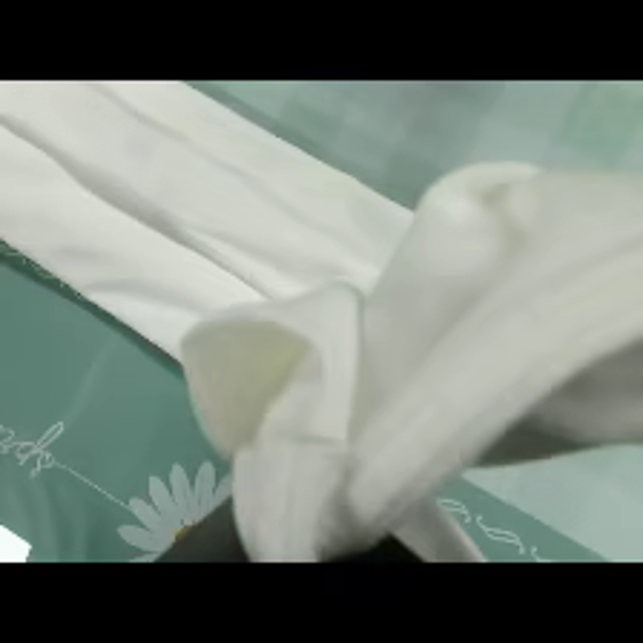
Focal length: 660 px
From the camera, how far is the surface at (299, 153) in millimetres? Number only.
409
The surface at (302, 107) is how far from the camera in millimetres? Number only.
408
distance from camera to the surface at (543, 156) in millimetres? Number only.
376
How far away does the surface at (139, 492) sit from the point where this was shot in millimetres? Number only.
454
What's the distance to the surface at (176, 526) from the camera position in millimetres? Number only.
446
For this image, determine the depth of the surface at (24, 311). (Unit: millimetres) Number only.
463
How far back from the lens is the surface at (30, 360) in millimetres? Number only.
465
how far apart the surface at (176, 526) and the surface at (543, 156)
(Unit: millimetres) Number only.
325
